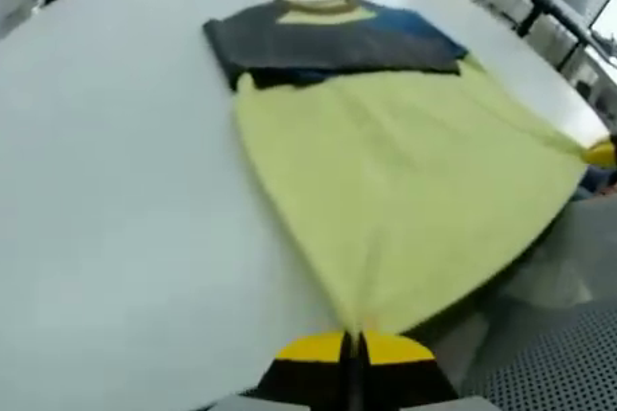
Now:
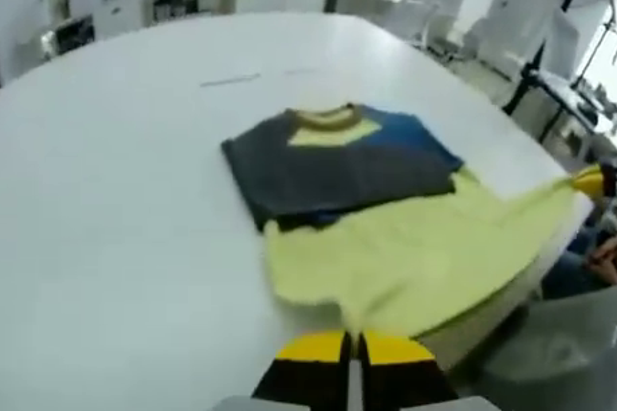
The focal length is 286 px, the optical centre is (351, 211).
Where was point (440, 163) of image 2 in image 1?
[442, 48]
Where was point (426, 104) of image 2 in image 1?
[429, 6]
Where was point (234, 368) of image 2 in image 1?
[180, 237]
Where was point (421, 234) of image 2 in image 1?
[424, 102]
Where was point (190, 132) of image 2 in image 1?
[172, 23]
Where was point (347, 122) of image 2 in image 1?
[341, 8]
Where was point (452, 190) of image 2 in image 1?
[456, 72]
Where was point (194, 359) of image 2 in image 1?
[135, 229]
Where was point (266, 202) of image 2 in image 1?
[244, 63]
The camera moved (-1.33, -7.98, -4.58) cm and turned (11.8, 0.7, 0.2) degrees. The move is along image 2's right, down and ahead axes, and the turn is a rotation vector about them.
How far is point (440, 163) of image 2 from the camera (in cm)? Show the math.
In image 1: (442, 48)
Lens distortion: too large to triangulate
Estimated depth ~ 42.6 cm
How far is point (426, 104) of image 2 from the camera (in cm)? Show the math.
In image 1: (429, 6)
Lens distortion: too large to triangulate
Estimated depth ~ 57.9 cm
